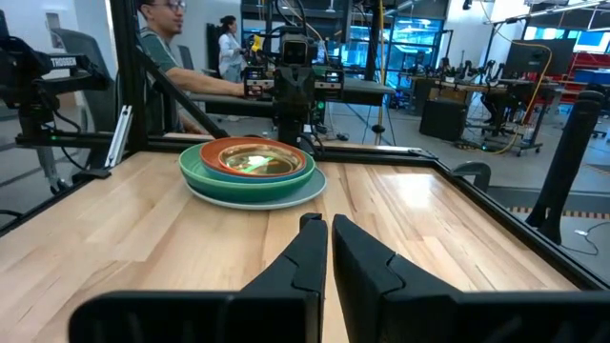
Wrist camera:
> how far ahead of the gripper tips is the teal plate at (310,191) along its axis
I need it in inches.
15.8
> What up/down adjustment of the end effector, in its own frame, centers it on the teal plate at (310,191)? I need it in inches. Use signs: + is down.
6.5
